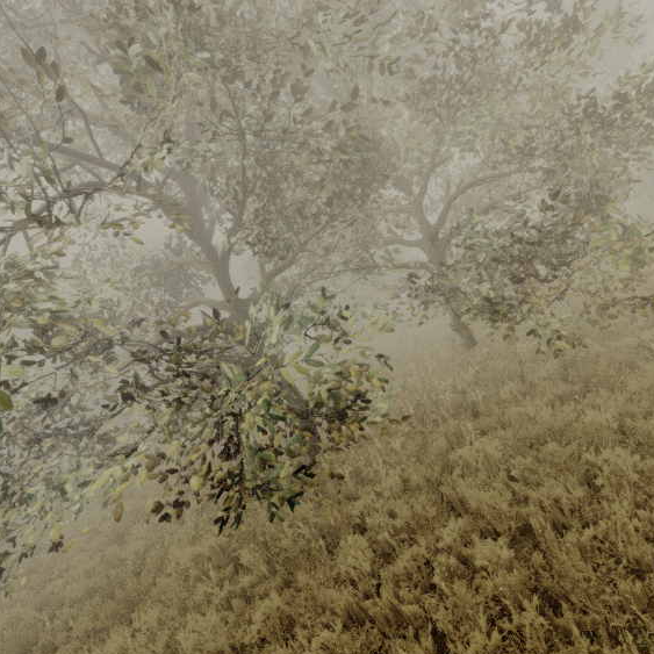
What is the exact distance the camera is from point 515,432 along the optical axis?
608 cm

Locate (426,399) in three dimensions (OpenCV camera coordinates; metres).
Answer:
(2.31, 1.67, 8.85)

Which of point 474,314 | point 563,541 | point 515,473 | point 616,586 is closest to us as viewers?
point 616,586

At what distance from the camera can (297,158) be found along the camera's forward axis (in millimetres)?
7102

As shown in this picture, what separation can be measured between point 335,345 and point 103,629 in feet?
22.2

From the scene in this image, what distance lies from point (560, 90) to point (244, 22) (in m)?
5.46

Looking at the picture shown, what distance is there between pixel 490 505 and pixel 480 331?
9357mm

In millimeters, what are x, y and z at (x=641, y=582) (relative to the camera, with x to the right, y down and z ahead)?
(2940, 2387, 3684)

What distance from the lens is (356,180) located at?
752cm

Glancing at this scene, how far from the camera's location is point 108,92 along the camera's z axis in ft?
35.0

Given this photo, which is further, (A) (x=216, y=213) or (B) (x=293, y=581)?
(A) (x=216, y=213)

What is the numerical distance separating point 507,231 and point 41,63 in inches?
321

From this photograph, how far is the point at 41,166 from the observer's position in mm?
3427

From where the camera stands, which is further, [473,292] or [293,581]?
[473,292]

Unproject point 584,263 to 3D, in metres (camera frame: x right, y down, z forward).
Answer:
(4.00, -1.01, 5.93)

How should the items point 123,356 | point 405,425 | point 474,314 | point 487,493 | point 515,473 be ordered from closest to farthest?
point 487,493, point 515,473, point 474,314, point 405,425, point 123,356

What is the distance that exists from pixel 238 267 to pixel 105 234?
26.2 m

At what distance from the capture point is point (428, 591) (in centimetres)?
467

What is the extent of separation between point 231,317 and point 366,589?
20.7 ft

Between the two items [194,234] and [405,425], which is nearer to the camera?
[405,425]

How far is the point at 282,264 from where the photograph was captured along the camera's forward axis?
9570 mm

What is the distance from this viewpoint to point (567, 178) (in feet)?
23.1

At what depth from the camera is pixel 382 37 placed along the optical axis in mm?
4980
